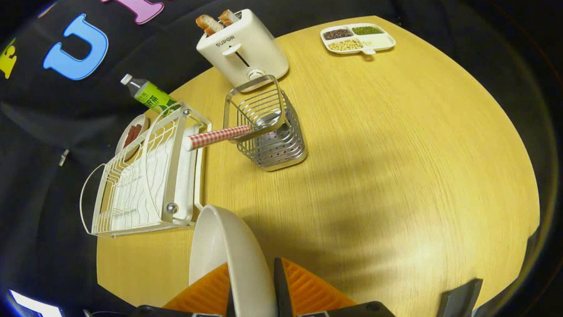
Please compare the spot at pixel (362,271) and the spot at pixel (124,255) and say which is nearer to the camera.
the spot at pixel (362,271)
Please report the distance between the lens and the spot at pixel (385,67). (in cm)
30.2 cm
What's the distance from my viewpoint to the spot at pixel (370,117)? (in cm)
27.4 cm
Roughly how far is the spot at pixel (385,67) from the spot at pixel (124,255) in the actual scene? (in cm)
76.7 cm
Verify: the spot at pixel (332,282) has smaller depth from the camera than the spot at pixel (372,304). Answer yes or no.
no
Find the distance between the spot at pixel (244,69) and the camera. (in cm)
35.0 cm
